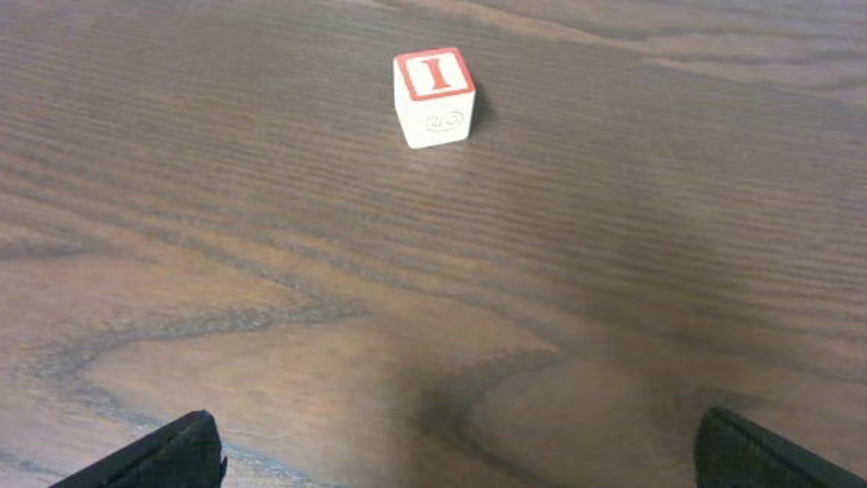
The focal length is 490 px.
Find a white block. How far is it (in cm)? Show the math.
Position in the image: (432, 80)
Endpoints: (426, 51), (443, 141)
Size in pixels = sqrt((443 - 426)^2 + (141 - 51)^2) = 92 px
Real size ≈ 4.0 cm
Distance = focal length * real size / size in pixels = 490 * 4.0 / 92 = 21.3 cm
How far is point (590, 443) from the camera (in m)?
0.178
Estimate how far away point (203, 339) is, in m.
0.184
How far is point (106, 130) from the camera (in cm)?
22.3
